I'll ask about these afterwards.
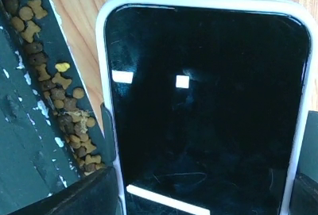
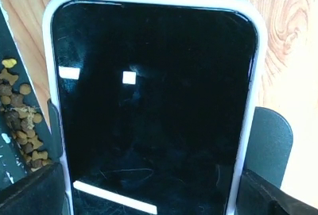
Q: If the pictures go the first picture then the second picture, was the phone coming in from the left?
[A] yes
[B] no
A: B
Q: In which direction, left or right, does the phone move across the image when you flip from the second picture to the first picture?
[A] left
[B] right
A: B
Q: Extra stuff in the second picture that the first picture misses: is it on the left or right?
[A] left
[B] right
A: B
